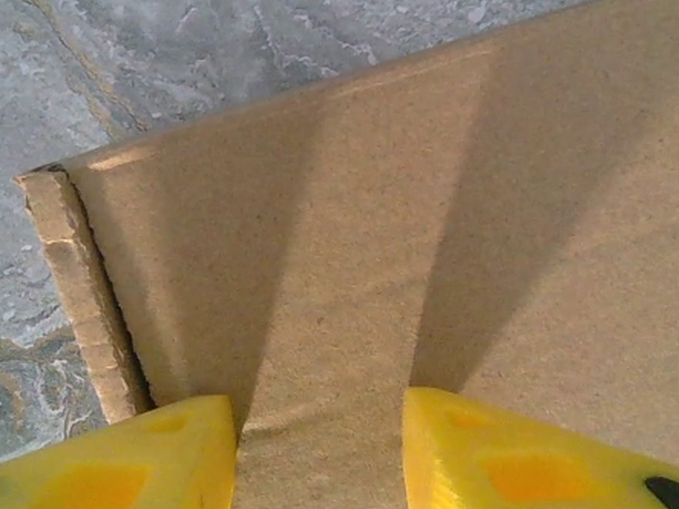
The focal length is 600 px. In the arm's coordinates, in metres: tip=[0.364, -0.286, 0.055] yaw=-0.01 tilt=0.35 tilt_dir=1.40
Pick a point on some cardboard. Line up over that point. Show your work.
Cardboard: pixel (526, 218)
Where the gripper would land: (311, 418)
Gap right in the image ≈ 0.033 m
Gap up in the image ≈ 0.031 m
Image right, in the arm's axes = (cos(yaw), sin(yaw)) = (cos(-0.01), sin(-0.01)) = (1.000, -0.010)
Image up, in the arm's axes = (-sin(yaw), cos(yaw)) = (0.010, 1.000)
Move = gap right · image right + gap up · image up = 0.033 · (1.000, -0.010) + 0.031 · (0.010, 1.000) = (0.033, 0.031) m
Goal = tip + move = (0.364, -0.286) + (0.033, 0.031) = (0.397, -0.255) m
Distance to move = √(0.033² + 0.031²) = 0.045 m
Lined up already (within 0.02 m)? 0.045 ≥ 0.02, so no
